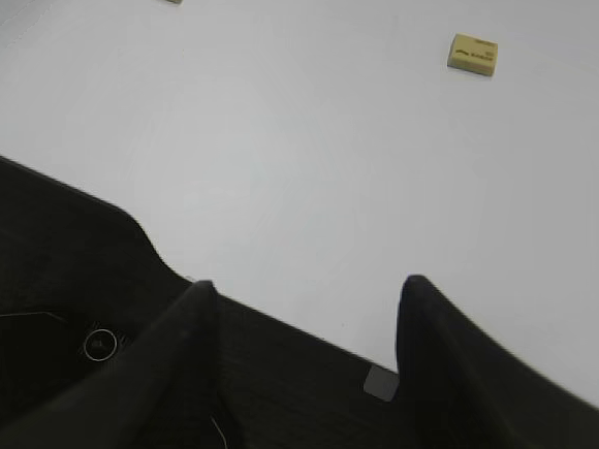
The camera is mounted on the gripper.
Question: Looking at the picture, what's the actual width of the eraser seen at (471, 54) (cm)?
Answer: 3.3 cm

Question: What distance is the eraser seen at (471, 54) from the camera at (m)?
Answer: 0.362 m

